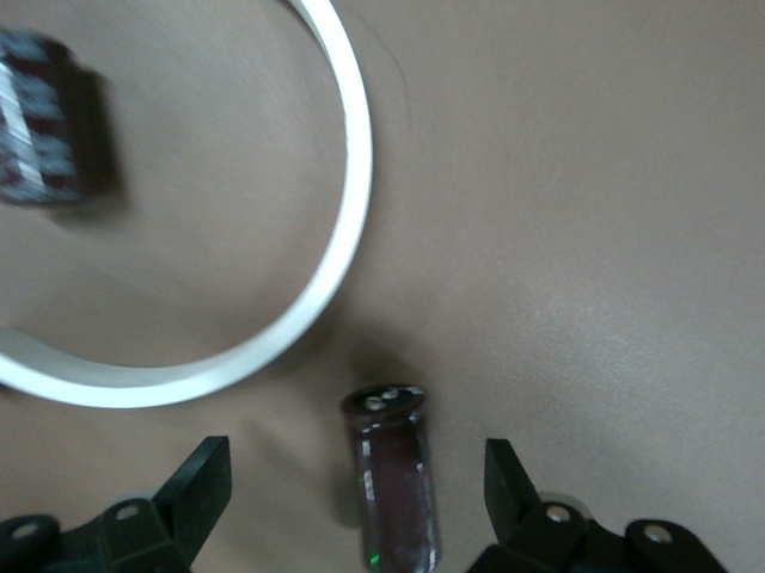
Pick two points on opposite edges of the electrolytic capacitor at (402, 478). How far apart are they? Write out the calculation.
Physical span ~ 2.6 cm
Edge pixels: (359, 483), (430, 476)
Span in the image = sqrt((430 - 359)**2 + (483 - 476)**2) = 71 px
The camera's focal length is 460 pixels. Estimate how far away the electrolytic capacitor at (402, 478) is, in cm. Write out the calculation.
Depth = focal length * physical span / span in the image = 460 * 2.6 / 71 = 16.8 cm
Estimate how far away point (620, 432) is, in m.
0.19
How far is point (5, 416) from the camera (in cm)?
17.2
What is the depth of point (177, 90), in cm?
15.9
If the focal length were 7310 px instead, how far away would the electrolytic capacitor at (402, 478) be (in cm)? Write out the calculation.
Depth = focal length * physical span / span in the image = 7310 * 2.6 / 71 = 267.7 cm
